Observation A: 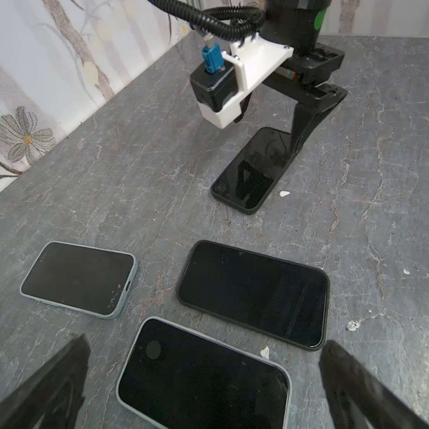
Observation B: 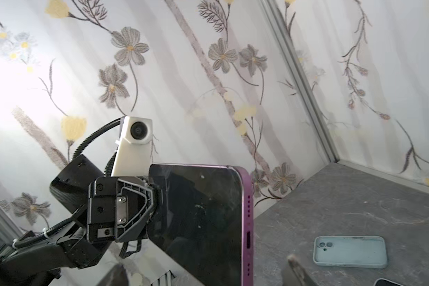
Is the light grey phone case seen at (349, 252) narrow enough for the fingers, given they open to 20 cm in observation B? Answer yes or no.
Yes.
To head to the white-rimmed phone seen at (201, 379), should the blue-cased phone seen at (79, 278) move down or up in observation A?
Down.
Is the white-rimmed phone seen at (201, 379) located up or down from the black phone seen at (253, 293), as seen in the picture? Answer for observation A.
Down.
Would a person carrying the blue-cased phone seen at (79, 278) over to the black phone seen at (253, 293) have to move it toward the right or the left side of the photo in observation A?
Right.
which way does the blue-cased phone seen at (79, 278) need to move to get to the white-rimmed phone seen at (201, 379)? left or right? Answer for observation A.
Right.
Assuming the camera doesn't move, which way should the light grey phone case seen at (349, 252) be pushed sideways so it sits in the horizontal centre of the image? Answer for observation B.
Left.
